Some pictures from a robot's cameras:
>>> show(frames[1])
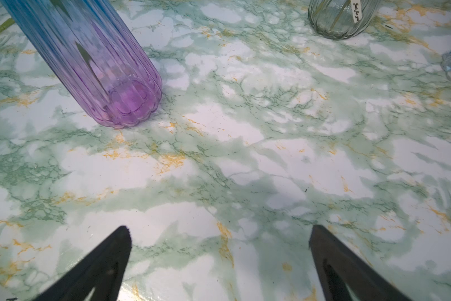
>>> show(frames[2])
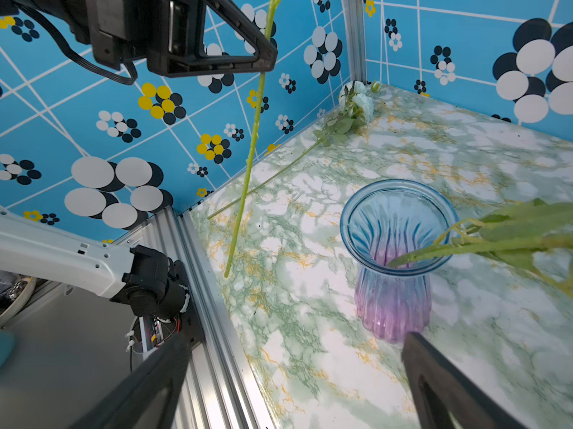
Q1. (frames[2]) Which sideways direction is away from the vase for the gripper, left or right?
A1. Left

